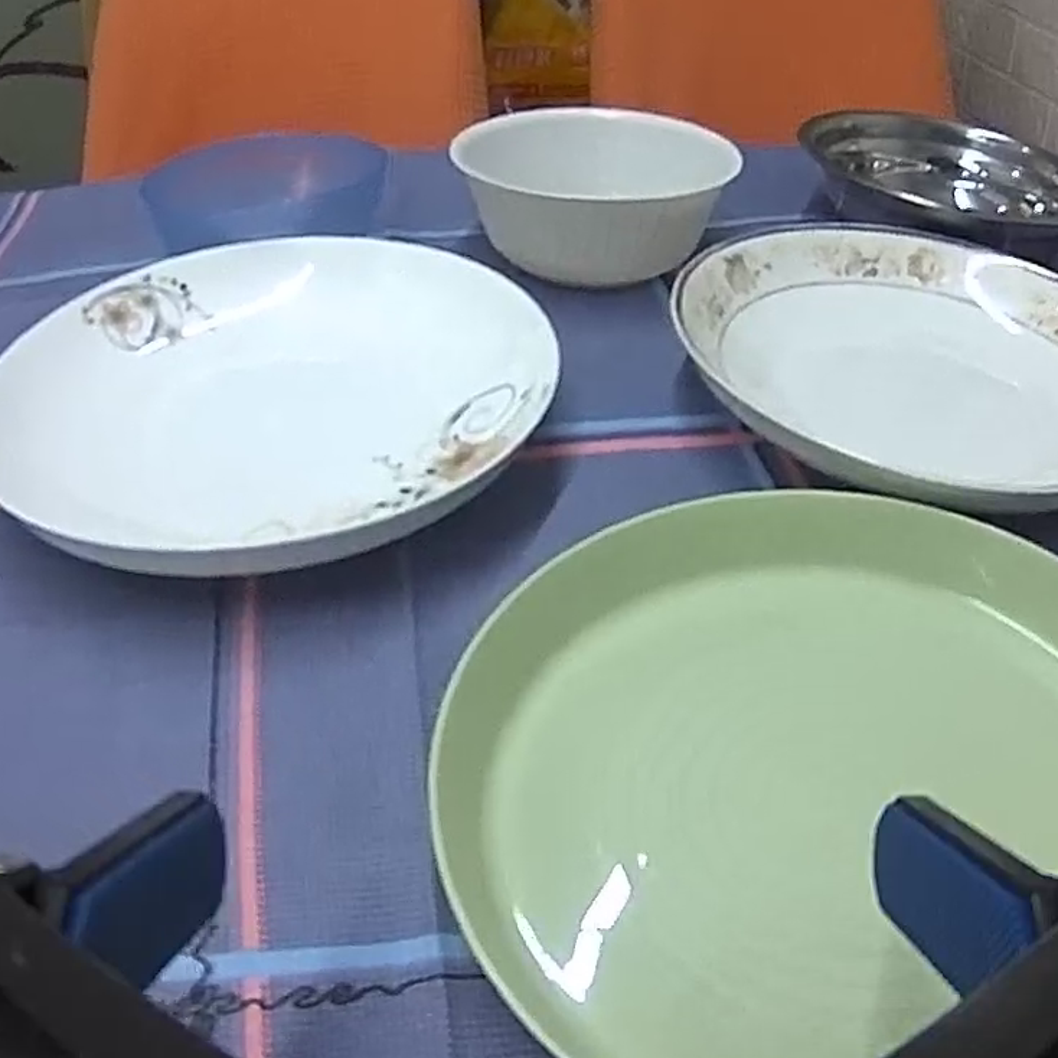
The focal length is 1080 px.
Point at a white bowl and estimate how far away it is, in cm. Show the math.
Location: (585, 215)
Edge pixels: (473, 196), (717, 196)
Span in the image = 717 - 473 = 244 px
Real span ≈ 8.9 cm
Distance = focal length × real span / span in the image = 1080 × 8.9 / 244 = 39.4 cm
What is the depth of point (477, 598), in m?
0.266
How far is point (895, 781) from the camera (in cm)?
22.4
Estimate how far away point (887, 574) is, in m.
0.267
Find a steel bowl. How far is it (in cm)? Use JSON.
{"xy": [969, 183], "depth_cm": 46.1}
